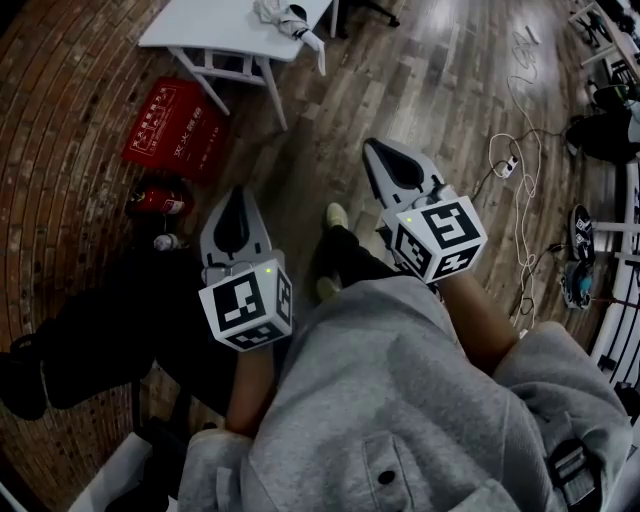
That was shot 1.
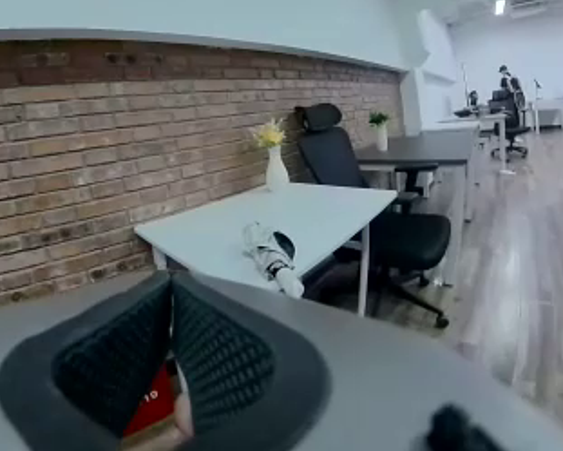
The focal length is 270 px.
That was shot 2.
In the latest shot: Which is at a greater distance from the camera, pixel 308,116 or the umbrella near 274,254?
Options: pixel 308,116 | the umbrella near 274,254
pixel 308,116
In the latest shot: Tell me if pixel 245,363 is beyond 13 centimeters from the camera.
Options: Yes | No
No
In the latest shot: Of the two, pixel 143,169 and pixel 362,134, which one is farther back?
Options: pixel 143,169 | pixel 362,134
pixel 362,134
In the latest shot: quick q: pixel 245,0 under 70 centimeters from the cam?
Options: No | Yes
No
